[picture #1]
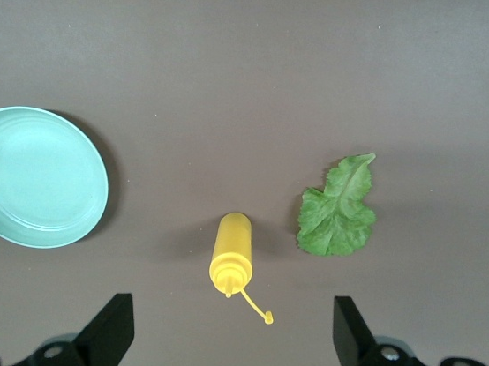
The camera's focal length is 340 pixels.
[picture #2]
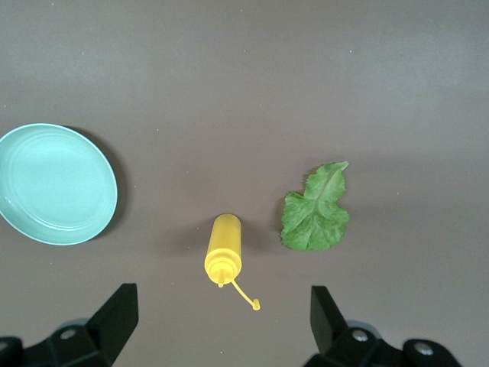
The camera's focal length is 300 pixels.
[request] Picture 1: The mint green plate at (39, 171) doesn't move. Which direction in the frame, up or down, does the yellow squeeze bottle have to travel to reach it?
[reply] Up
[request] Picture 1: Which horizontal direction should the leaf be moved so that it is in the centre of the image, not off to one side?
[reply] Left
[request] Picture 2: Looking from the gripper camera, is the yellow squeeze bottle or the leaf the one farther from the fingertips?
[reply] The leaf
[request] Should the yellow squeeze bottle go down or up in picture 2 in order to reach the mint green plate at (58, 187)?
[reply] Up
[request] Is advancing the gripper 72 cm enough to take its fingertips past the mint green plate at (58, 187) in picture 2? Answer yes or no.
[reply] Yes
